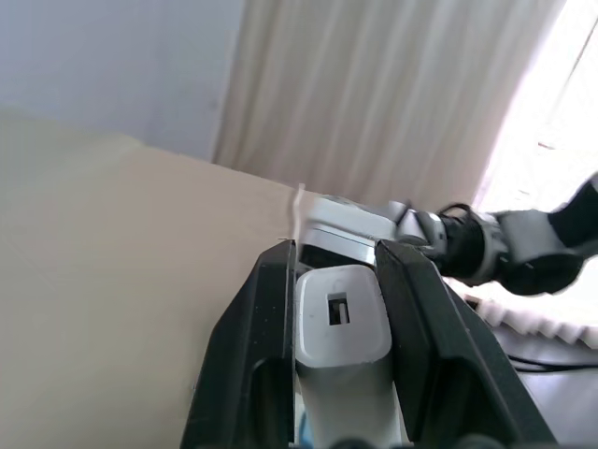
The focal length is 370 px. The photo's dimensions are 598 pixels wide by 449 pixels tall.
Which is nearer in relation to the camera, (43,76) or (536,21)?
(43,76)

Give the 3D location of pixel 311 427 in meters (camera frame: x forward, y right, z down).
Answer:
(0.083, 0.003, 0.046)

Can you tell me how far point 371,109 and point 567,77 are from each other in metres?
0.745

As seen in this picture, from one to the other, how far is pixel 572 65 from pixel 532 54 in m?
0.189

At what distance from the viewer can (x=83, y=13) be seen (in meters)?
0.882

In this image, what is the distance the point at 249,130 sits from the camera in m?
1.356

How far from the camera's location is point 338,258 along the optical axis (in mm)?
174

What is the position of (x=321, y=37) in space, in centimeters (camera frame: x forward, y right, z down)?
(122.8, 7.8, -63.5)

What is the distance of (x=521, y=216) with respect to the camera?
13.20 inches

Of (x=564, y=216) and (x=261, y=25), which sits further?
(x=261, y=25)

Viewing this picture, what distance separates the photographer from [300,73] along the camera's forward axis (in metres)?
1.274

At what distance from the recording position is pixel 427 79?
1277mm

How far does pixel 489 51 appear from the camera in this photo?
125.9 cm

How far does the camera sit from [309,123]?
133.9 centimetres

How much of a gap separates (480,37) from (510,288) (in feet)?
4.038

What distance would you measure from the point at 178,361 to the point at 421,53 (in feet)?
4.306

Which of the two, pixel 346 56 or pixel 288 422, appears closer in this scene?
pixel 288 422

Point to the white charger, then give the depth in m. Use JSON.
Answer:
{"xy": [342, 313], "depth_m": 0.080}
